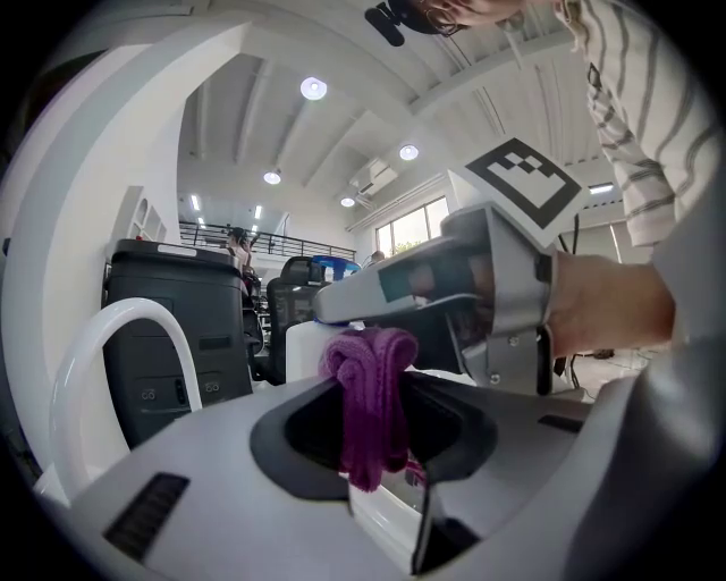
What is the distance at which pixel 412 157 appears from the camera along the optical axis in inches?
165.12

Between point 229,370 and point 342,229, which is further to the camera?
point 342,229

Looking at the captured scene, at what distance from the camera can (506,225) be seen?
76mm

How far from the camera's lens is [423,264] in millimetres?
103

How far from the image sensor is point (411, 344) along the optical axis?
0.074m

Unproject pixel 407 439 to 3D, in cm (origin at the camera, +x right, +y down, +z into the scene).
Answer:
(1.9, 7.0, 6.3)

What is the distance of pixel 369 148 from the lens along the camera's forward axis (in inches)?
171.45

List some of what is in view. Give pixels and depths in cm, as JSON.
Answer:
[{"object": "bottle", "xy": [305, 344], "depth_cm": 12.9}, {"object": "bunched purple cloth", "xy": [370, 397], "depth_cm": 6.3}]

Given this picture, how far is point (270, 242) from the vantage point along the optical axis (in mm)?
5523

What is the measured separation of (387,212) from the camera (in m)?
6.132

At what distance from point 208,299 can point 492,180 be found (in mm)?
759

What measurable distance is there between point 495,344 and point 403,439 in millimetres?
81

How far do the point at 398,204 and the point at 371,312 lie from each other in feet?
21.113

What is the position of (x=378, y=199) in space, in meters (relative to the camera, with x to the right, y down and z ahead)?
(0.473, -3.384, 5.980)

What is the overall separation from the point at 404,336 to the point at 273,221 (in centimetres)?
685.4

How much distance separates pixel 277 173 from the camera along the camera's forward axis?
4468 mm

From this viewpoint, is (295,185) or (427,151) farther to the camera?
(295,185)

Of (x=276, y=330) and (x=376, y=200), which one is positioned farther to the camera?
(x=376, y=200)
